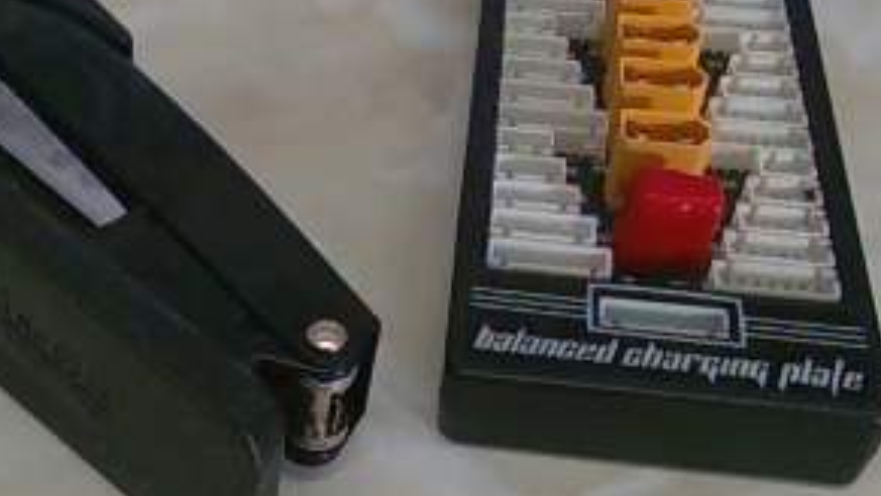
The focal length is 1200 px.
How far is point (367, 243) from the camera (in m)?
0.222
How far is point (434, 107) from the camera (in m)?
0.248
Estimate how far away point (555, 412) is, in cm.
18.4
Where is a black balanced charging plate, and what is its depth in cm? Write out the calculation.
Pixel: (661, 198)
Opposite edges: (466, 159), (848, 196)
Span in pixels = sqrt((848 - 466)**2 + (196 - 159)**2) = 384 px
True span ~ 6.7 cm
Distance from the camera = focal length * true span / span in pixels = 1200 * 6.7 / 384 = 20.9 cm
